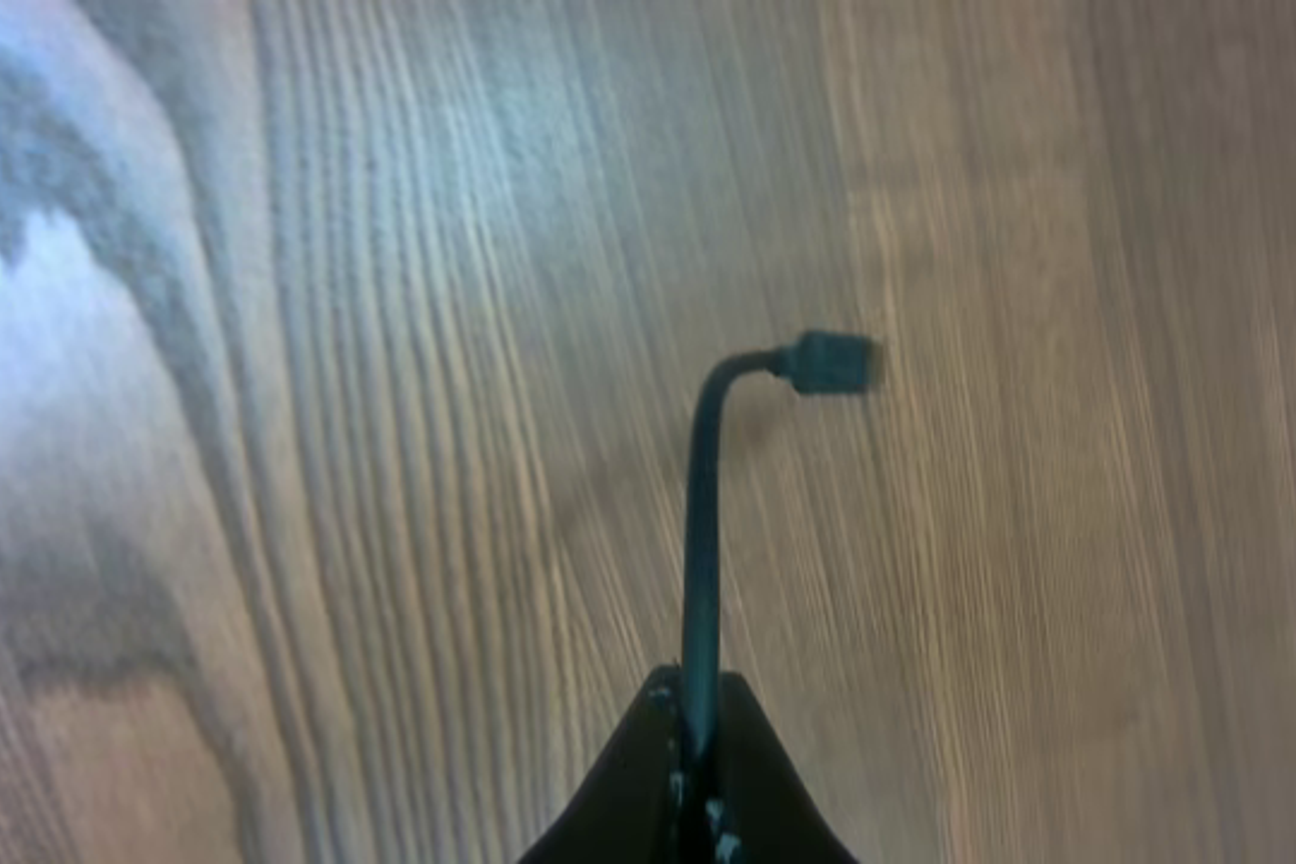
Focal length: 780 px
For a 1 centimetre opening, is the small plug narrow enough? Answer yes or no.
no

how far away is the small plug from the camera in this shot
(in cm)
about 27.3 centimetres

